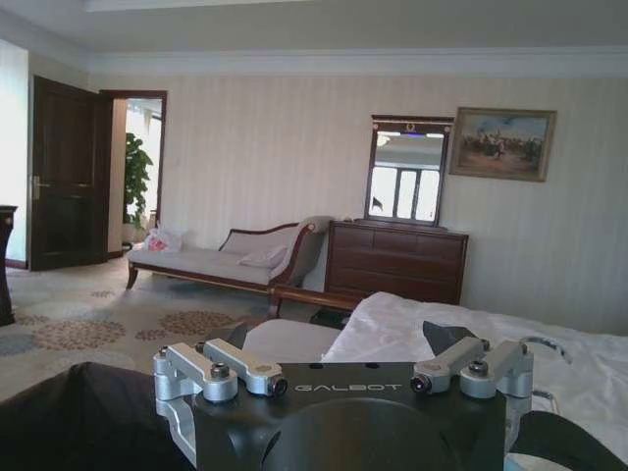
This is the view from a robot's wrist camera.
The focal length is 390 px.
What's the distance to the spot at x=555, y=452 from the camera position?
Answer:
0.33m.
Range to the spot at x=277, y=199?
Answer:
4.05m.
What depth does the camera see the spot at x=173, y=82 at?
Answer:
4.26m.
Please give distance of the spot at x=277, y=199 from the spot at x=486, y=299.
Answer:
2.26m.
Is the spot at x=502, y=162 in front of the spot at x=154, y=108, as seen from the camera?
Answer:
Yes.
is the spot at x=486, y=299 nearer to camera compared to the spot at x=150, y=450
Answer:
No.
distance from the spot at x=502, y=162 to the spot at x=173, y=82?
Answer:
3.52m.
